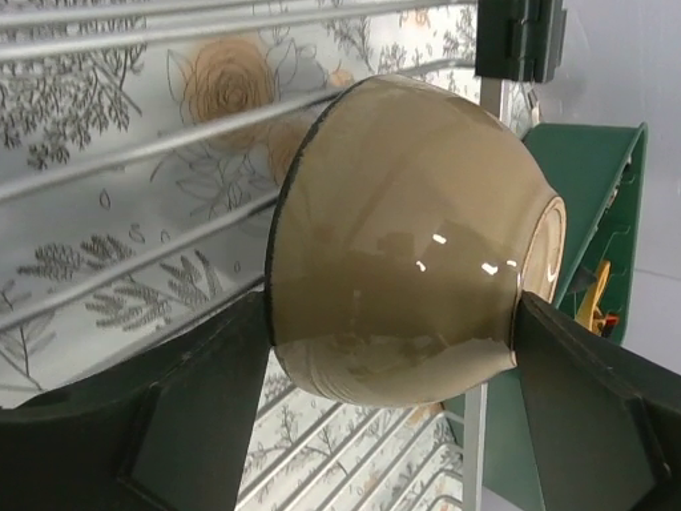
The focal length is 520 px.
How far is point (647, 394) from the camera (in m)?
0.07
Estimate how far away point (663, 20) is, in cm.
34.4
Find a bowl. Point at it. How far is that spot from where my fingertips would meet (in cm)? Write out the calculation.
Where the fingertips would meet: at (392, 302), depth: about 14.9 cm
Bowl: at (410, 256), depth: about 13.3 cm
Ahead = object depth - fingertip depth = 13.3 - 14.9 = -1.6 cm
Right of the fingertips: about 0.5 cm
Down from the fingertips: about -1.4 cm
Total distance = sqrt(ahead^2 + right^2 + down^2) = sqrt((-1.6)^2 + 0.5^2 + (-1.4)^2) = 2.2 cm
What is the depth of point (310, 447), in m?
0.27
